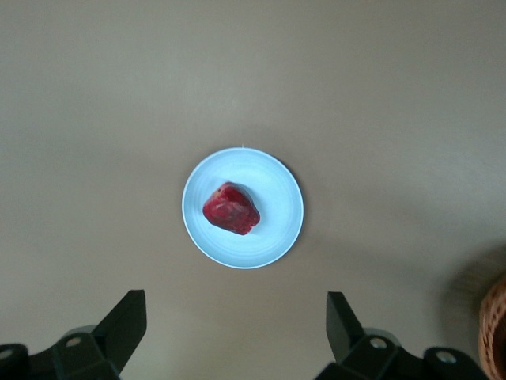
> Relative to my gripper, is the apple seen at (232,209) on the left or the right?
A. right
B. left
B.
> Gripper aimed at the blue plate seen at (276,206), within 20 millimeters?
A. No
B. Yes
A.
> From the gripper's perspective, how far above or below its aim is the apple seen at (232,209)?
Up 14 millimeters.
> Tell me how much farther the gripper must advance to line up with the blue plate seen at (276,206).
A. 1318 millimeters
B. 2589 millimeters
C. 670 millimeters
D. 341 millimeters
D.
